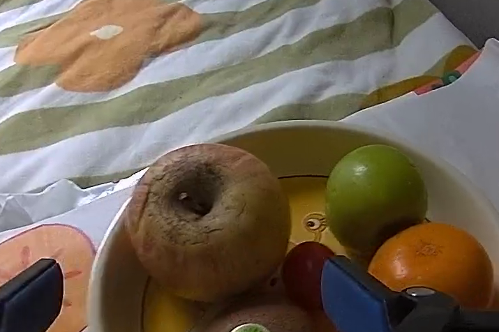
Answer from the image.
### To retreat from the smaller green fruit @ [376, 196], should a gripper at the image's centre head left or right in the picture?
left

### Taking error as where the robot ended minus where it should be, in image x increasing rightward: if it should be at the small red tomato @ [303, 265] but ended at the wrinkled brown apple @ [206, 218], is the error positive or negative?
negative

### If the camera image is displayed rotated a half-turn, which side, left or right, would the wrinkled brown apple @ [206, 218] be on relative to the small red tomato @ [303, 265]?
right

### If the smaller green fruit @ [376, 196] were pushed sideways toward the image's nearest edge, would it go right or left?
right

